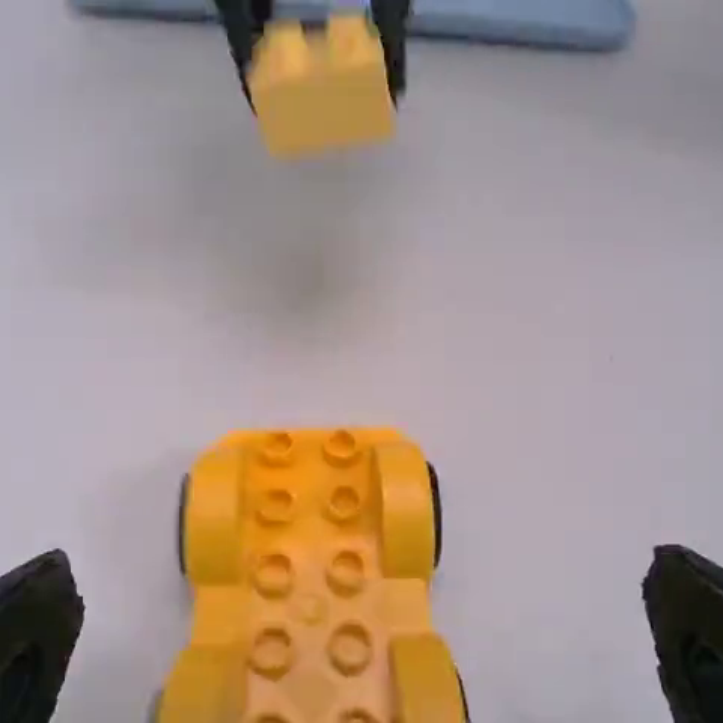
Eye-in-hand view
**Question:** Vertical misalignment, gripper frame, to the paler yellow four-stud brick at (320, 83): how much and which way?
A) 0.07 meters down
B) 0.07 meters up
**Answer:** B

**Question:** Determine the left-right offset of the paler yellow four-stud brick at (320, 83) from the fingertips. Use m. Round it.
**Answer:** 0.01 meters to the left

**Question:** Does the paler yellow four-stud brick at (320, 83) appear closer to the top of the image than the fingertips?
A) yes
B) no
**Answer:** A

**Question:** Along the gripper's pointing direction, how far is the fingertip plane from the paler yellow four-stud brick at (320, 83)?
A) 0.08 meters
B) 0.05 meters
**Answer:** A

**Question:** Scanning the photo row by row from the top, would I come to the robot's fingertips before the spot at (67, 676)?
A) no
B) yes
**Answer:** B

